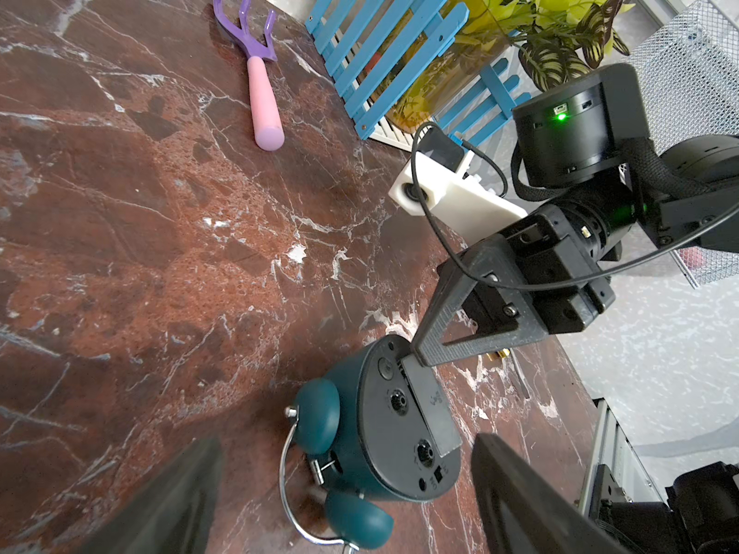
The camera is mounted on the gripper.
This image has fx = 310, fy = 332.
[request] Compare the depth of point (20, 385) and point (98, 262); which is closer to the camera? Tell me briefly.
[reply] Closer: point (20, 385)
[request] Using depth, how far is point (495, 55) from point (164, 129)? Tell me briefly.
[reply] The distance is about 42.8 centimeters.
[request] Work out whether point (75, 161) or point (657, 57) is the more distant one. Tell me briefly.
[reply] Point (657, 57) is further away.
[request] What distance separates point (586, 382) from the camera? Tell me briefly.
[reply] It's roughly 68.1 centimeters from the lens.
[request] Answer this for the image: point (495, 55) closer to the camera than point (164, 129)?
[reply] no
